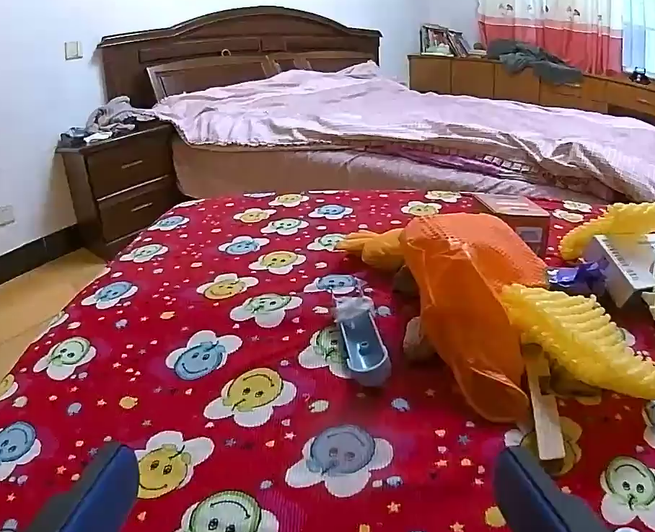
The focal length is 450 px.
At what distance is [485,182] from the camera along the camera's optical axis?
1.002m

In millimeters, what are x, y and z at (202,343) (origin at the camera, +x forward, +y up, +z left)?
(236, -42, 69)

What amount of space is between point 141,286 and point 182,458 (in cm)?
17.2

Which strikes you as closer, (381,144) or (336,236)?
(336,236)

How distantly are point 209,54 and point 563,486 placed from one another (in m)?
2.471

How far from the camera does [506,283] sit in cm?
21.0

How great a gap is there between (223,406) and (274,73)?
8.367 ft

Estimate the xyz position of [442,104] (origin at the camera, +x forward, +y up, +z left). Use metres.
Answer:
(2.004, 0.793, -0.551)

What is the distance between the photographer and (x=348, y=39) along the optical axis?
9.388 feet

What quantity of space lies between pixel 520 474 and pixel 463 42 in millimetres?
4072

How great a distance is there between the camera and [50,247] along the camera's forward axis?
5.931 ft

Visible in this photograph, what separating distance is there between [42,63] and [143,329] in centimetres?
199.3

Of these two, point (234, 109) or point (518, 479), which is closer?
point (518, 479)

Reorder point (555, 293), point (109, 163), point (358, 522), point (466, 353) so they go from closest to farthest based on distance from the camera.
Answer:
point (358, 522)
point (466, 353)
point (555, 293)
point (109, 163)

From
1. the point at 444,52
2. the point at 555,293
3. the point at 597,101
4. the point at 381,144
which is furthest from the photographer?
the point at 444,52

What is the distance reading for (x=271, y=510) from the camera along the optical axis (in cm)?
14.0

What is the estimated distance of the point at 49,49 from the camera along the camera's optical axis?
1.544m

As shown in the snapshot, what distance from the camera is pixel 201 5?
80.80 inches

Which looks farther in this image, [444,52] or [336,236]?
[444,52]

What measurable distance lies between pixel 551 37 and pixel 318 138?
279.6 centimetres

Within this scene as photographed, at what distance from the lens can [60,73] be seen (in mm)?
1626

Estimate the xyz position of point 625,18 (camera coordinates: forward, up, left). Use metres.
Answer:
(2.523, 2.059, -2.335)

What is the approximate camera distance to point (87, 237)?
1820 mm
